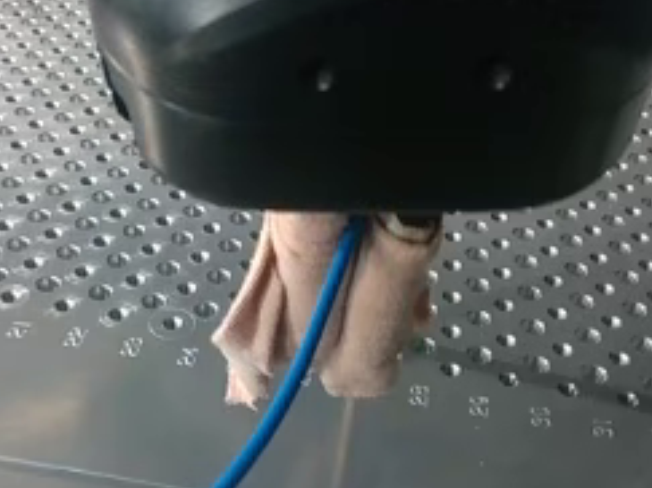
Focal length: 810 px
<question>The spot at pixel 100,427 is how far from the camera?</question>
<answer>24.8 cm.</answer>
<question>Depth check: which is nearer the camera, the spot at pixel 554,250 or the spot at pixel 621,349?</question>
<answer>The spot at pixel 621,349.</answer>
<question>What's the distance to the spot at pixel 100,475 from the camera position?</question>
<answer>23.3 cm.</answer>
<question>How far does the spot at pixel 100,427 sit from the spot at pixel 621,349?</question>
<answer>18.5 cm.</answer>
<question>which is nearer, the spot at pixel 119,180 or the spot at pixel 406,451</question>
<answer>The spot at pixel 406,451.</answer>
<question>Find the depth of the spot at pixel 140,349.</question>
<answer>27.6 cm.</answer>
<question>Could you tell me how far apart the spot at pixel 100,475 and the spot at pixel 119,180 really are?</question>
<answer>15.9 cm.</answer>
